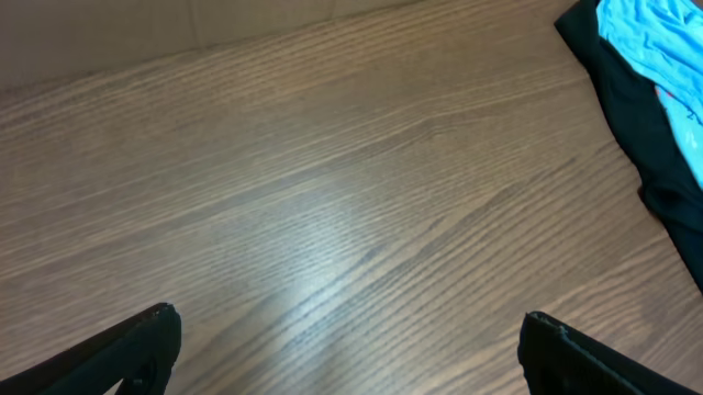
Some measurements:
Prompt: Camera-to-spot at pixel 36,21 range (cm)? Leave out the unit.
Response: 26.3

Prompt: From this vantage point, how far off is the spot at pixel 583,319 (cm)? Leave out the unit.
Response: 34.8

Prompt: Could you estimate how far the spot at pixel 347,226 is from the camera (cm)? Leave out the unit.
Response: 33.2

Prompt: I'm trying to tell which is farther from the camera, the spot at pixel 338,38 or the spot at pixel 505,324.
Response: spot at pixel 338,38

